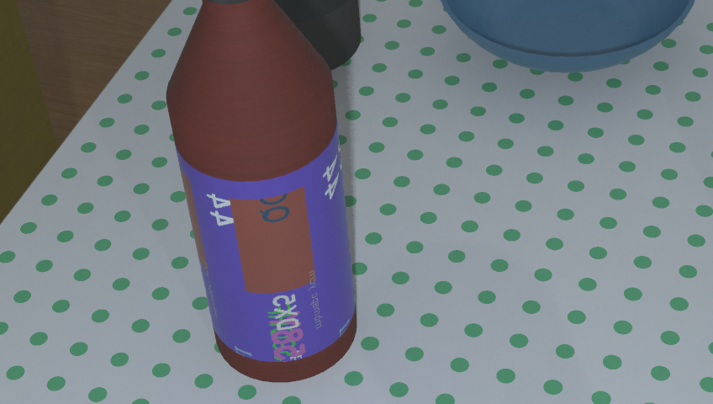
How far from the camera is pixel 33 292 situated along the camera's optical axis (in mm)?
701

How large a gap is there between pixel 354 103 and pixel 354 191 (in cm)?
7.4

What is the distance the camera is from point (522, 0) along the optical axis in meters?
0.85

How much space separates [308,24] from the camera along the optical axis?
0.79 metres

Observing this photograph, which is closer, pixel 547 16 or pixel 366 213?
pixel 366 213

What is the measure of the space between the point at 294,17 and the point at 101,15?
4.319ft

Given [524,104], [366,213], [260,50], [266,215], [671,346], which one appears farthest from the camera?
[524,104]

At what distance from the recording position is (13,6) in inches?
44.90

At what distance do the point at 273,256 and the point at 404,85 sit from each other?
238mm

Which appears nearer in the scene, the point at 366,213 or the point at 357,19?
the point at 366,213

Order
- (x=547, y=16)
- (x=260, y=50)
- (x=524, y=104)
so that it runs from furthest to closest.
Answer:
(x=547, y=16) → (x=524, y=104) → (x=260, y=50)

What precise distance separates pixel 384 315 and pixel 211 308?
3.44 inches

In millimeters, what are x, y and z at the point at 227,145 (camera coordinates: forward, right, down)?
(548, -51, -22)

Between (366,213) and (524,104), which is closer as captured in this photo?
(366,213)

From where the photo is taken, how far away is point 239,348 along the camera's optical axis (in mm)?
639

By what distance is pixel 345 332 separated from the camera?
2.134 feet

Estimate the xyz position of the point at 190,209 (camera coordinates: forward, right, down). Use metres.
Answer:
(0.599, -0.071, 0.003)

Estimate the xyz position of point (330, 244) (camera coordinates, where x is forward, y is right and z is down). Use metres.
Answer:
(0.605, -0.011, 0.018)

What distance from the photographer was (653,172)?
0.73 m

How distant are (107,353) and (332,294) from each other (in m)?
0.12

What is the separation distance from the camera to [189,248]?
2.350 ft

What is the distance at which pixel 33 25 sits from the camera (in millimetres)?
2036

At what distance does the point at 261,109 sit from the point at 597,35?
0.33 m
